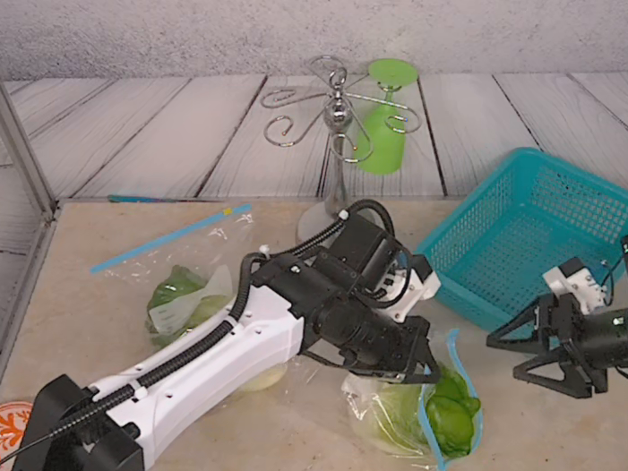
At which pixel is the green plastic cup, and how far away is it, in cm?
(384, 139), 109.3 cm
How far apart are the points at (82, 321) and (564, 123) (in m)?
0.869
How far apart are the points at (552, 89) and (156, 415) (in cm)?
87.9
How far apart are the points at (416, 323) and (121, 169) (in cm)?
72.8
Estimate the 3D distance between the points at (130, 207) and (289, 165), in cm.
30.4
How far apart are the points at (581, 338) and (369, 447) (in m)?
0.359
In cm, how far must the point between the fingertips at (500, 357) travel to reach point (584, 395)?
9.6
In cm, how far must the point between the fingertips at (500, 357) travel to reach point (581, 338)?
10.7
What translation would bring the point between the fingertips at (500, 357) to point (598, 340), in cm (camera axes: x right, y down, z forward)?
7.6, -3.1, -8.9
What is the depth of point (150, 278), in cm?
105.5
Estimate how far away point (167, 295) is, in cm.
97.4
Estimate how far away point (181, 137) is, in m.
1.175
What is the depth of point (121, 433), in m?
0.463
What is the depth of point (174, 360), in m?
0.508
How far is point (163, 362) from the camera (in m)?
0.519
